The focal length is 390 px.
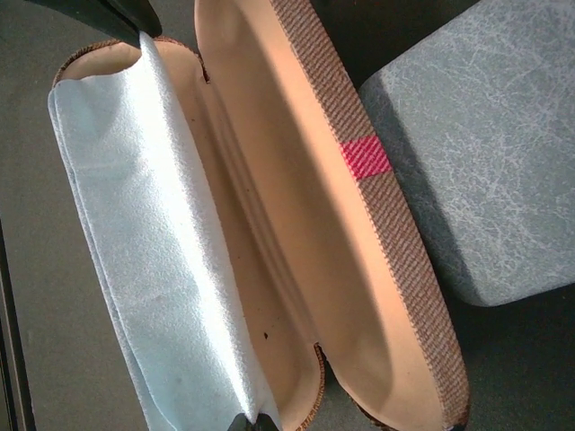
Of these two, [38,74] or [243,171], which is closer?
[243,171]

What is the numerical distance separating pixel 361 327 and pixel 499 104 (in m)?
0.08

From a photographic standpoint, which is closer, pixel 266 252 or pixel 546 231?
pixel 546 231

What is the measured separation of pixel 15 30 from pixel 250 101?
0.19 meters

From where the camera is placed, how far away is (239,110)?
0.473 ft

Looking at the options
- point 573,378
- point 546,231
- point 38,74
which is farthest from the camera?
point 38,74

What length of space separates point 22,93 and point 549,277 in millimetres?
269

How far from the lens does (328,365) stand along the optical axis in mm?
145

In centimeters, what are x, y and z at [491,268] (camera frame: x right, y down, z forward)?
(4.6, 1.2, 9.4)

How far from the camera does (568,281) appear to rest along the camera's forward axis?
0.09 m

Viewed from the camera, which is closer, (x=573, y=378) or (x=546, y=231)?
(x=546, y=231)

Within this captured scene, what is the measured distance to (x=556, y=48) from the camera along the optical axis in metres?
0.09

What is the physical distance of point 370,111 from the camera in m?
0.10

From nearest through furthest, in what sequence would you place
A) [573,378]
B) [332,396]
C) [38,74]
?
[573,378]
[332,396]
[38,74]

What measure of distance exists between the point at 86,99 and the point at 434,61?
0.12 metres

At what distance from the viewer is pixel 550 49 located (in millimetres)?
88

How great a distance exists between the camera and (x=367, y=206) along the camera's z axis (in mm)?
88

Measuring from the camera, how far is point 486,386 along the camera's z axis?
0.13 metres

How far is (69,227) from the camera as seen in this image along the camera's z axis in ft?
0.67

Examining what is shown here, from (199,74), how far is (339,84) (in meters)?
0.08

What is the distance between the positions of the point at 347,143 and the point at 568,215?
0.05 m

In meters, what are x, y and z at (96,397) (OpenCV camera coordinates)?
(-0.104, 0.099, 0.201)

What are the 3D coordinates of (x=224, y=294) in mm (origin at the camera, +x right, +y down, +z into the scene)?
(-18, 23, 110)
